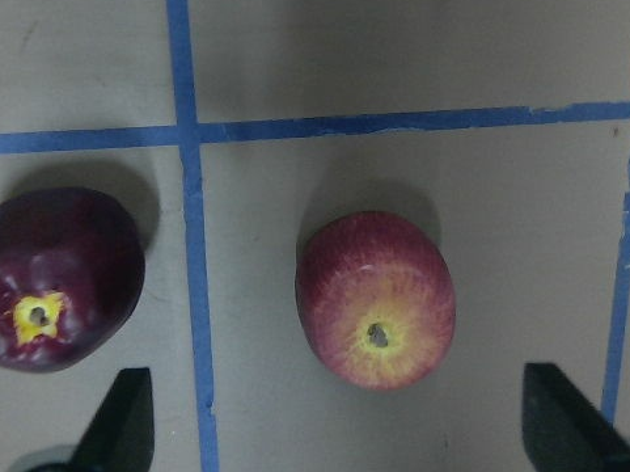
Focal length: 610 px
**Question:** whats the distance gripper tips -> the red apple at (375, 293)
a. 1.7 inches
b. 4.2 inches
c. 2.7 inches
**Answer:** b.

**Question:** Quick check: fingertips to the maroon apple at (49, 283), along the approach axis, how far?
a. 2.9 inches
b. 5.2 inches
**Answer:** a.

**Question:** Do we move right or left to line up with the maroon apple at (49, 283)?
a. left
b. right
**Answer:** a.

